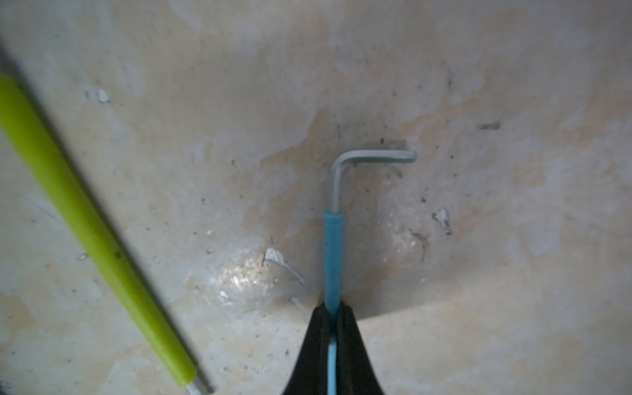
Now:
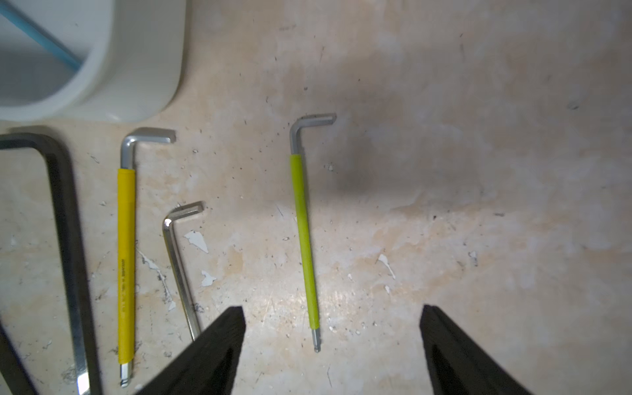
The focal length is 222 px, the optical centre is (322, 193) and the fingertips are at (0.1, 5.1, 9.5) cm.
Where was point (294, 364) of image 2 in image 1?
out of view
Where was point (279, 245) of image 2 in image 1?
[75, 269]
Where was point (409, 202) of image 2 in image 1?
[295, 140]
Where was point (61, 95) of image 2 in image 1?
out of view
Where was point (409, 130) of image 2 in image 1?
out of view
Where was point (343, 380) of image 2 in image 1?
out of view
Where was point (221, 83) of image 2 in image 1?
out of view
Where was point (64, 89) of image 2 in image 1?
out of view
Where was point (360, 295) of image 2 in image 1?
[252, 319]
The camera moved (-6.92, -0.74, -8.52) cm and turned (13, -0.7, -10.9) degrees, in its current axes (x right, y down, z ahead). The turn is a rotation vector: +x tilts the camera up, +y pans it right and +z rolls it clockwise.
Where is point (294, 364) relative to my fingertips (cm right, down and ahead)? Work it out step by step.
Match in image 1: out of view, so can't triangulate
Estimated depth ≈ 17.3 cm
Right of the camera ≈ -2.2 cm
Down from the camera ≈ 12.4 cm
Offset = (right, down, depth) − fingertips = (-2.2, 12.4, 17.3) − (0.1, 5.1, 9.5) = (-2.3, 7.3, 7.8) cm
Between the fingers? no
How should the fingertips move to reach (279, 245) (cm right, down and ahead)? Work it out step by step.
Match in image 1: (75, 269)
Lens distortion: small
Corrected for the turn = (75, 269) rotated by (-13, 0.7, 10.9) degrees = (45, 275)
Disparity in x = 45 − 279 = -234 px
Pixels from centre = 45 − 322 = -277 px
Depth = (focal length × move right − pixels from centre × move ahead) / disparity = (222 × (-6.92) − (-277) × (-8.52)) / (-234) = (-1536.24 − 2360.04) / (-234) = -3896.28 / (-234) = 16.7 cm
Right of the camera ≈ -3.2 cm
Down from the camera ≈ 3.6 cm
Offset = (right, down, depth) − fingertips = (-3.2, 3.6, 16.7) − (0.1, 5.1, 9.5) = (-3.3, -1.5, 7.2) cm
Between the fingers? no
